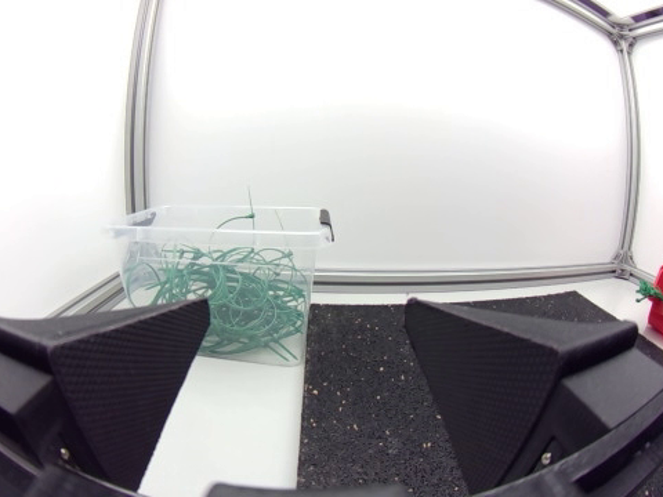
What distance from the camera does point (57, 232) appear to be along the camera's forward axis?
34.3 centimetres

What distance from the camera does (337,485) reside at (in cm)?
19.6

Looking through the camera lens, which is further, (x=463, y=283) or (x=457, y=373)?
(x=463, y=283)

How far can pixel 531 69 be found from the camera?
552mm

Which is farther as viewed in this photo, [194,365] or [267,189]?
[267,189]

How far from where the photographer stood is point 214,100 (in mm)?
548

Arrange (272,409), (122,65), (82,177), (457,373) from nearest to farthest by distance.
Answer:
(457,373) < (272,409) < (82,177) < (122,65)

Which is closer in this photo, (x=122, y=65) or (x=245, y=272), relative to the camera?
(x=245, y=272)

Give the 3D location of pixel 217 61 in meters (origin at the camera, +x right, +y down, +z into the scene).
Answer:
(-0.228, -0.381, 0.526)

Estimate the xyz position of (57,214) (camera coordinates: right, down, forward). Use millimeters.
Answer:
(-417, -43, 341)

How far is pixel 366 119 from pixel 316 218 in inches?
10.00

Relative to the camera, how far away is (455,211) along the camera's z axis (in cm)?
63.4

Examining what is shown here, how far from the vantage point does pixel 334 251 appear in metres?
0.64

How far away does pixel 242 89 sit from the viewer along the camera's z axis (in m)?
0.55

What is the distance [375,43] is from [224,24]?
1.048 feet

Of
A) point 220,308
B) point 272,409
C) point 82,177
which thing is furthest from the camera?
point 82,177

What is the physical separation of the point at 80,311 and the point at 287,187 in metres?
0.45

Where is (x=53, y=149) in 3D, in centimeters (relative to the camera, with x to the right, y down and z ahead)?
(-41.2, -14.0, 31.1)

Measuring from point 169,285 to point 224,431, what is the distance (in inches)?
7.14

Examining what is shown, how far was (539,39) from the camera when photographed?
0.53 metres

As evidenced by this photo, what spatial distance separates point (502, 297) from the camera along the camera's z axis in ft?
1.92

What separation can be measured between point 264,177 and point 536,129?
64.2cm

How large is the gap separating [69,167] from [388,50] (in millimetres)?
633
